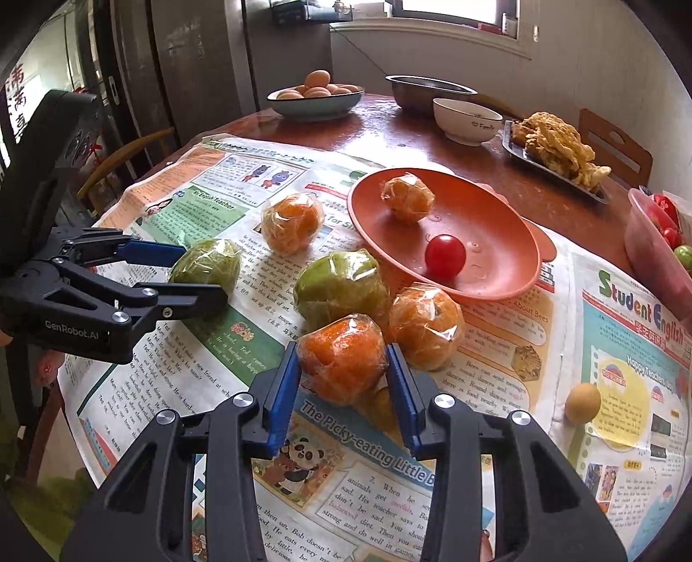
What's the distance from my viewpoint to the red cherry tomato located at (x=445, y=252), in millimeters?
157 millimeters
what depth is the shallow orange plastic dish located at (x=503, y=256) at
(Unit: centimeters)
17.7 centimeters
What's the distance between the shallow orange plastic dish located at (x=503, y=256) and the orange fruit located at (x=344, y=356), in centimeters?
15.1 centimeters
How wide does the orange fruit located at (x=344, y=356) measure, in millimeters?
35 millimeters
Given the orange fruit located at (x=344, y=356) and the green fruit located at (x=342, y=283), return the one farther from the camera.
The green fruit
